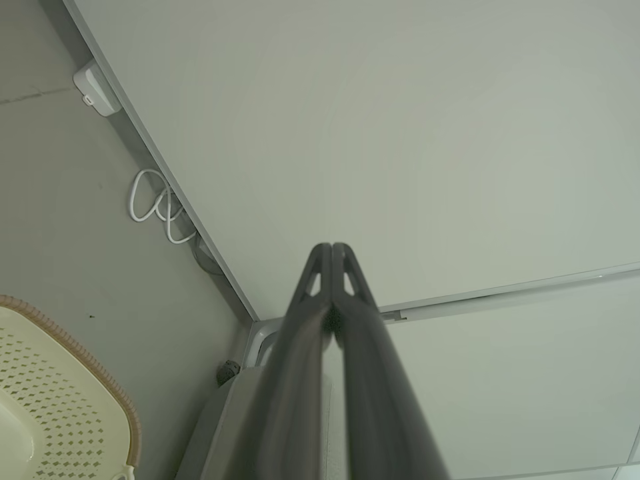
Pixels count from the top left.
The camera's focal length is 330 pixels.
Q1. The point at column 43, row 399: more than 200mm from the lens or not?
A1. yes

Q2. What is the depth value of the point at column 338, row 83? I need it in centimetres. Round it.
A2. ~60cm

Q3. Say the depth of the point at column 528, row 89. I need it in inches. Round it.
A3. ~22in

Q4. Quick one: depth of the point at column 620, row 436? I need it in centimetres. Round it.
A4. ~115cm

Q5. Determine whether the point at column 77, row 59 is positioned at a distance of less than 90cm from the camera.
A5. yes

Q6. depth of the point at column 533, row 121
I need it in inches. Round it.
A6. ~24in

